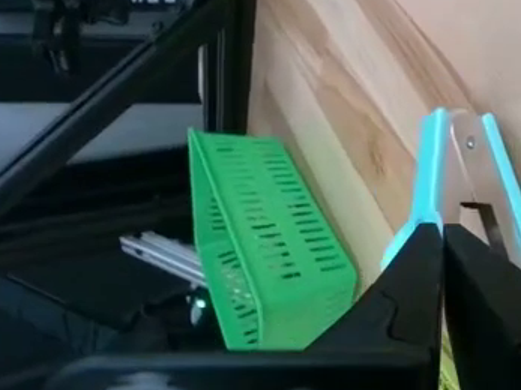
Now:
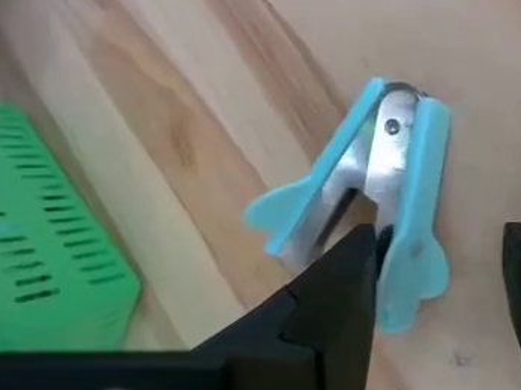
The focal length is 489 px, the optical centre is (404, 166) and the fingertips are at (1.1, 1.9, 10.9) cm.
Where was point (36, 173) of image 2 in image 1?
[289, 187]
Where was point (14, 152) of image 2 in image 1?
[276, 173]
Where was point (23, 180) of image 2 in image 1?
[281, 193]
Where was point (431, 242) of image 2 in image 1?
out of view
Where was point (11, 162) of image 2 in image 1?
[274, 180]
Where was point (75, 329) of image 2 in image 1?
[312, 305]
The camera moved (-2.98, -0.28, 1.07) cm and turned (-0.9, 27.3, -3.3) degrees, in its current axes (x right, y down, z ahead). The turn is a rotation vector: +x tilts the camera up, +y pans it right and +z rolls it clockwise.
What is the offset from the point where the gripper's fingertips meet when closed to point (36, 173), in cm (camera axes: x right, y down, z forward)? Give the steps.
Same point in image 1: (289, 187)
Lens distortion: too large to triangulate
Estimated depth ≈ 21.5 cm
Right of the camera ≈ -16.4 cm
Down from the camera ≈ 0.3 cm
From the fingertips = (right, down, depth) - fingertips = (-16.4, 0.3, 21.5) - (1.1, 1.9, 10.9) = (-17.5, -1.6, 10.6) cm
Between the fingers? no
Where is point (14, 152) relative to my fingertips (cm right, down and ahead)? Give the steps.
Same point in image 1: (276, 173)
Lens distortion: too large to triangulate
Estimated depth ≈ 21.7 cm
Right of the camera ≈ -17.6 cm
Down from the camera ≈ -0.7 cm
From the fingertips = (right, down, depth) - fingertips = (-17.6, -0.7, 21.7) - (1.1, 1.9, 10.9) = (-18.7, -2.6, 10.8) cm
Between the fingers? no
